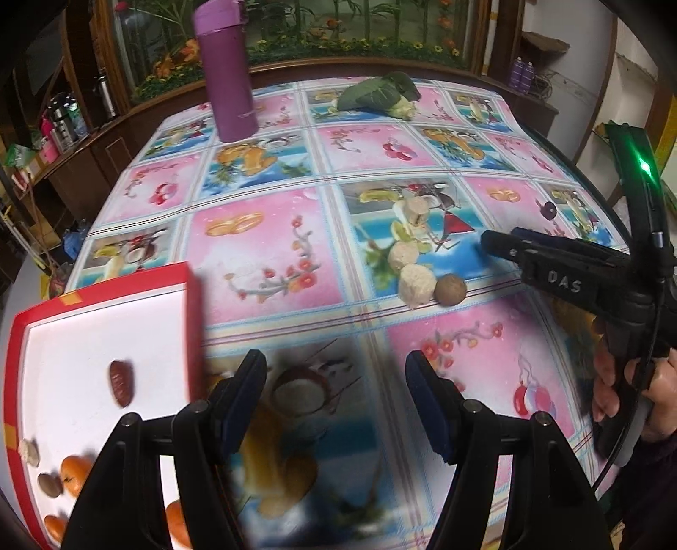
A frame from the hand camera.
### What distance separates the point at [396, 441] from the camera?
0.124 m

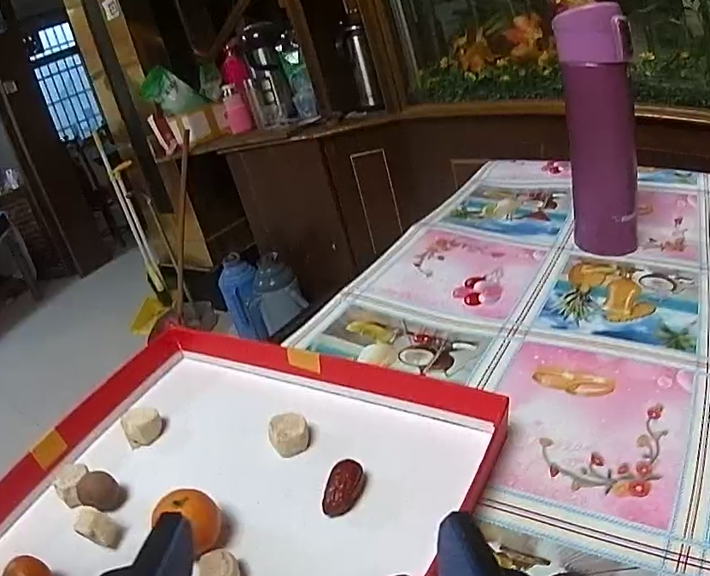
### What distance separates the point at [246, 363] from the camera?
0.363 m

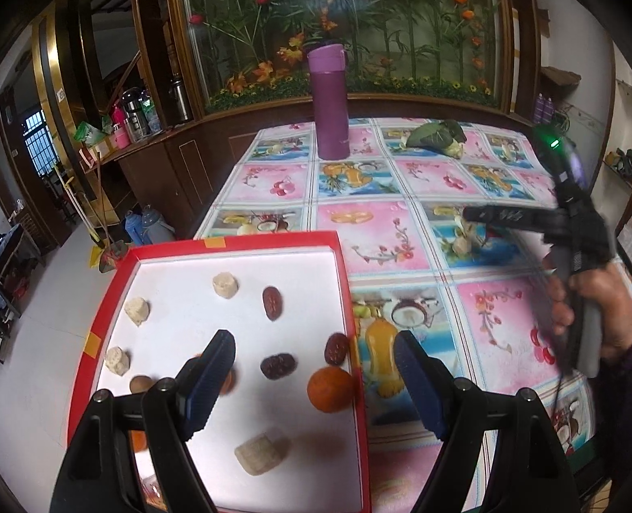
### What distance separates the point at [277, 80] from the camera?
1.075 m

